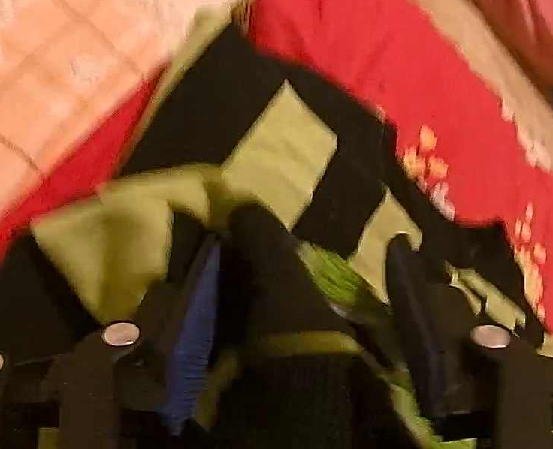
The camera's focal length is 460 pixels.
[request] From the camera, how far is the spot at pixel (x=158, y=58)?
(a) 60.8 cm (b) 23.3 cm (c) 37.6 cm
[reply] b
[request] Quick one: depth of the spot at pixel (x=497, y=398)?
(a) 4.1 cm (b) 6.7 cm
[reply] b
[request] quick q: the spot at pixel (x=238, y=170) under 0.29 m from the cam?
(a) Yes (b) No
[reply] a
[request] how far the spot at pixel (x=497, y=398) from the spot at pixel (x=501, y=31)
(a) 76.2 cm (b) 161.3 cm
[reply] a
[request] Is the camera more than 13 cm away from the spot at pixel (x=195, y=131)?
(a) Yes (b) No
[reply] a
